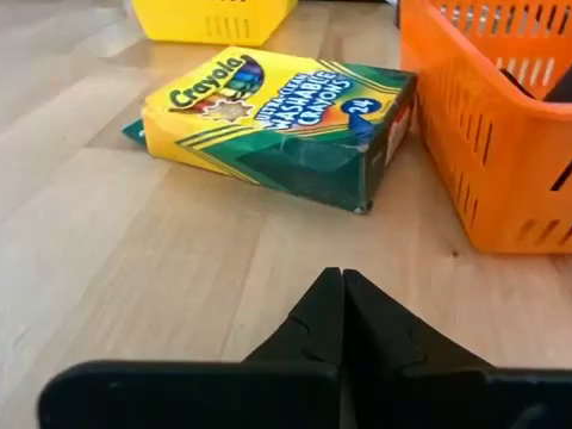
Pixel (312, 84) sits 21.8 cm from the camera.
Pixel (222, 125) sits 19.3 cm from the camera.
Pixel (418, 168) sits 21.6 cm from the camera.
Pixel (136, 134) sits 23.6 cm from the camera.
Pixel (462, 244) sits 17.4 cm from the camera.
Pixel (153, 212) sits 19.6 cm from the camera.
